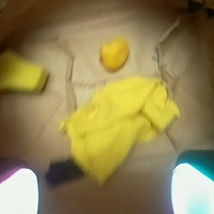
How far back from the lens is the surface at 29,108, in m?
0.194 m.
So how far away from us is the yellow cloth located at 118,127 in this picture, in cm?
17.0 cm.
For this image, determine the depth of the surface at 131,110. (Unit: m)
0.171 m.
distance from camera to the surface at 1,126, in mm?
186 mm.
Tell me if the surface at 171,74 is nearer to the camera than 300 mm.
Yep.
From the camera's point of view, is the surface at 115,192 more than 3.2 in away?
Yep.
